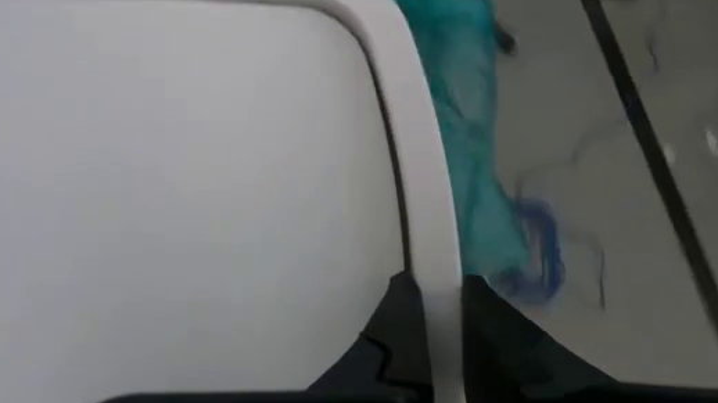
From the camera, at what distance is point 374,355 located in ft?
0.217

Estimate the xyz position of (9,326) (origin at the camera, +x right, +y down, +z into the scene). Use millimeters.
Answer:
(-90, 32, 119)

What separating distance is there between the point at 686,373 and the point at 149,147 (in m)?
0.425

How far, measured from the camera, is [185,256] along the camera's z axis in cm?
12.0

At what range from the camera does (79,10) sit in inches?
5.25

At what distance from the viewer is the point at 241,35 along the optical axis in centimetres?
13.3

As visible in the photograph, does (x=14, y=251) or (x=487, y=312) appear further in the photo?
(x=14, y=251)

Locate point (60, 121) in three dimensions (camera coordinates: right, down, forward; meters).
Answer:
(-0.081, -0.022, 0.127)

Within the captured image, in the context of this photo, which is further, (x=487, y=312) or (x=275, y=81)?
(x=275, y=81)

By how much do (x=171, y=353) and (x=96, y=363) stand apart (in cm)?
1.9

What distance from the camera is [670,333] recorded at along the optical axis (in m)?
0.361

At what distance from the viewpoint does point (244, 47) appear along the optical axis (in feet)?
0.434

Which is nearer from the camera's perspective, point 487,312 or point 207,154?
point 487,312

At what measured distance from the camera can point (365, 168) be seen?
4.97 inches

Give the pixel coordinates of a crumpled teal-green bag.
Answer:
[463,118]

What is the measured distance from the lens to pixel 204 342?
0.117 m
